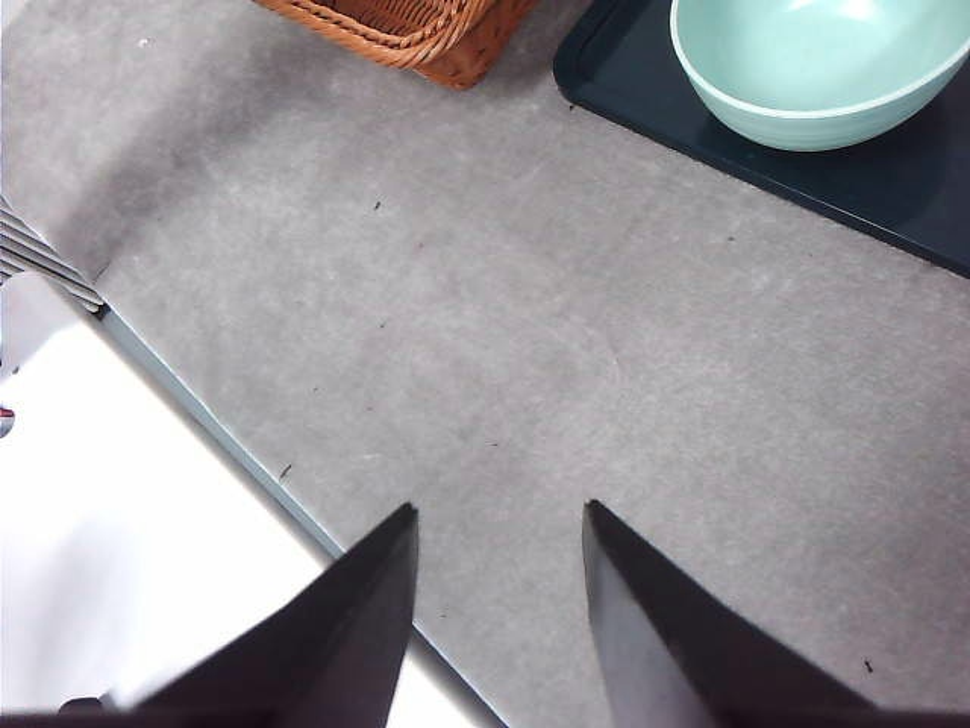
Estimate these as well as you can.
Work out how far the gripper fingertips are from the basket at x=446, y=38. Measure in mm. 280
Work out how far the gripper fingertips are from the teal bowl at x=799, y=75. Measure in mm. 294
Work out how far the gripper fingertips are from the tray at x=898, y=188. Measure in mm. 258
